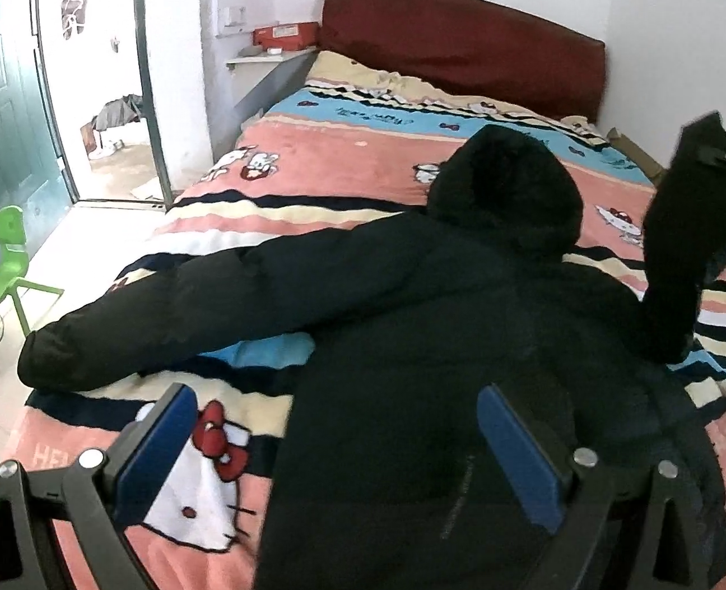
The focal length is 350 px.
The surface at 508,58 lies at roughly 124.2 cm from the camera.
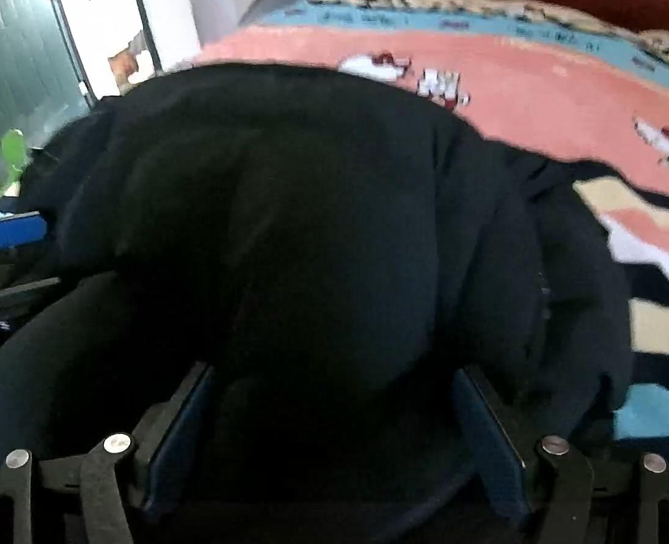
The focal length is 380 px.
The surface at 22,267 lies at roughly 17.5 cm from the camera.
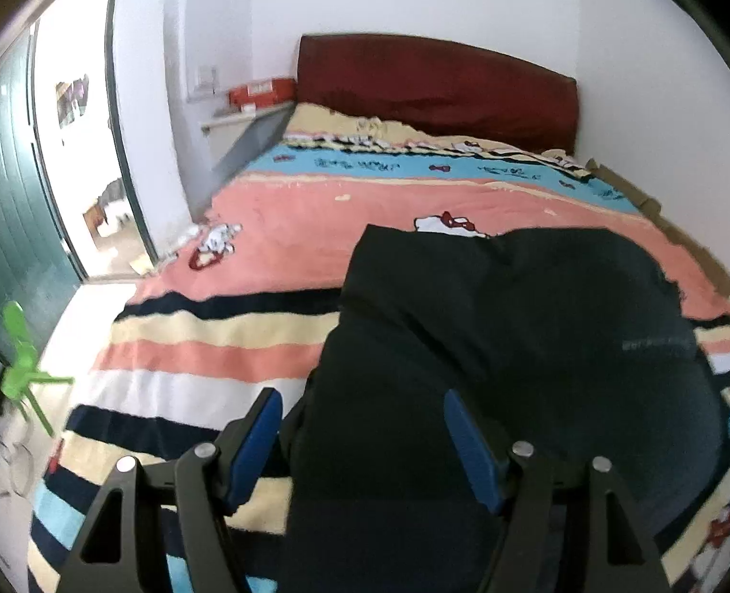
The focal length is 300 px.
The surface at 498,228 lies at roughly 51.1 cm from the camera.
